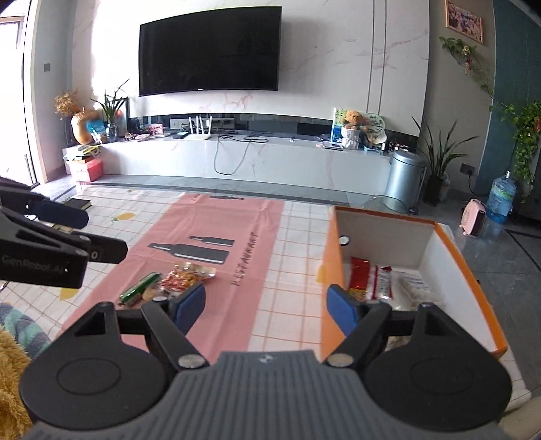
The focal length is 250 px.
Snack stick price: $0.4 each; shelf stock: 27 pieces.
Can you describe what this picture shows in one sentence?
A black gripper is held over a tiled floor with a pink mat, a few packaged items and an open orange-edged box, in a room with a wall-mounted TV, a white cabinet and some plants.
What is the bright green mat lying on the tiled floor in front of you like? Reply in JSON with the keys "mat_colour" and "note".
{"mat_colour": "pink", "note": "The mat on the tiled floor is pink, not bright green."}
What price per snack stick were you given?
The snack sticks are $0.4 each.
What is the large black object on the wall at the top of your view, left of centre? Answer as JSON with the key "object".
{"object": "TV"}
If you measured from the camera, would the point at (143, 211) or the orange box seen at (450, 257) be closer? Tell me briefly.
Closer: the orange box seen at (450, 257)
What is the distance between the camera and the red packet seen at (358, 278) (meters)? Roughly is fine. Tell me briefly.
It's about 0.42 m away.
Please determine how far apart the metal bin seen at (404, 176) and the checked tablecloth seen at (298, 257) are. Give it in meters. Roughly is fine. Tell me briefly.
Estimated: 1.40 m.
